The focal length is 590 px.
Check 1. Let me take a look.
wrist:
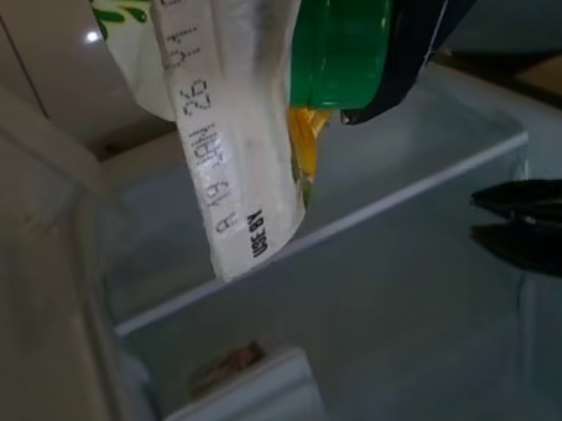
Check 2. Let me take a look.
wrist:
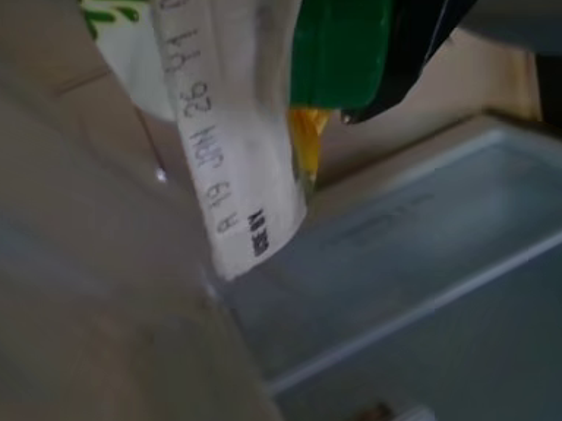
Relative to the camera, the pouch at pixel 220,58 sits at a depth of 2.6 inches.
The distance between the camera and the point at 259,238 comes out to 3.3 inches.
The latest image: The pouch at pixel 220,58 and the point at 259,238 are 1.1 inches apart.
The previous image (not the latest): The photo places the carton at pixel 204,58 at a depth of 2.6 inches.
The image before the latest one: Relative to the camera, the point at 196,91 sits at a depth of 2.7 inches.
